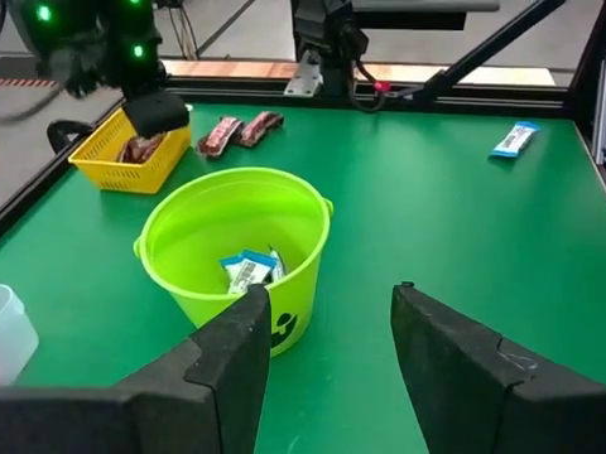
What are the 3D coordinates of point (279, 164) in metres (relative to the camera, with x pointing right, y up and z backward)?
(-0.033, 0.087, -0.570)

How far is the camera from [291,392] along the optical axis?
338 mm

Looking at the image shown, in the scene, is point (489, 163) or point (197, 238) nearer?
point (197, 238)

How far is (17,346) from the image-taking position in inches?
13.85

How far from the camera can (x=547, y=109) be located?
0.612 meters

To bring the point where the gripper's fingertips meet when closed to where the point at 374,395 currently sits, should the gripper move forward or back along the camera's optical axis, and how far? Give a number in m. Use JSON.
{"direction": "forward", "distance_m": 0.223}

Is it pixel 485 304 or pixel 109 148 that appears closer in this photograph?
pixel 485 304

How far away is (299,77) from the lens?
713mm

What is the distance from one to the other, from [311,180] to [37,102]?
2956 millimetres

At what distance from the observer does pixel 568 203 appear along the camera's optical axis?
48.0 centimetres

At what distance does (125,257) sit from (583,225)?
0.513m

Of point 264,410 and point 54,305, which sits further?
point 54,305

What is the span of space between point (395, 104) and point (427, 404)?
625mm

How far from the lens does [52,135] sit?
636 millimetres

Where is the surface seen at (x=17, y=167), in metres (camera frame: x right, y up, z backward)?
(-1.558, 0.327, -2.179)

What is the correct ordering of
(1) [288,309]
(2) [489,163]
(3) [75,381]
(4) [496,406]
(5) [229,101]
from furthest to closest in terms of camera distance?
(5) [229,101], (2) [489,163], (3) [75,381], (1) [288,309], (4) [496,406]

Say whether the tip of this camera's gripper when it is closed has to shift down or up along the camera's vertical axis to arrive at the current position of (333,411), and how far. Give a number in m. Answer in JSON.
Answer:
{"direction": "down", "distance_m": 0.128}

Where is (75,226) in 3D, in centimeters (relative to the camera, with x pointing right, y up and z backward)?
(-28.5, 0.1, -50.3)

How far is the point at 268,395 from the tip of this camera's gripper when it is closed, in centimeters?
26.0

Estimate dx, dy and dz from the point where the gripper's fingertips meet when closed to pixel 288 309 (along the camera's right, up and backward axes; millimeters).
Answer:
(-19, -43, -205)

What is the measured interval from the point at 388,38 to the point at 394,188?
260.9 centimetres

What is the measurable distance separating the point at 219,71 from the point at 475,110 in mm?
474

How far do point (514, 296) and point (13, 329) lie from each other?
45.6 centimetres

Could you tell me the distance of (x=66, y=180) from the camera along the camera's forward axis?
57.2 centimetres

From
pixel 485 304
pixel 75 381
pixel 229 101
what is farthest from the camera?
pixel 229 101

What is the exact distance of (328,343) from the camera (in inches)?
14.51

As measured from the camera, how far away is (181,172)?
57.0cm
